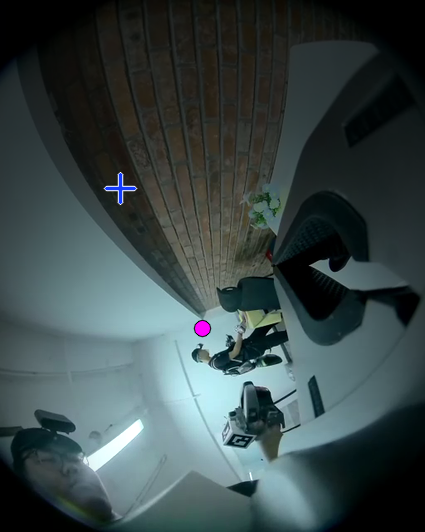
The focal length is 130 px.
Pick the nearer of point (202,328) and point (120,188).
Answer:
point (120,188)
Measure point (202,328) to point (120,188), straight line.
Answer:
2.68 m
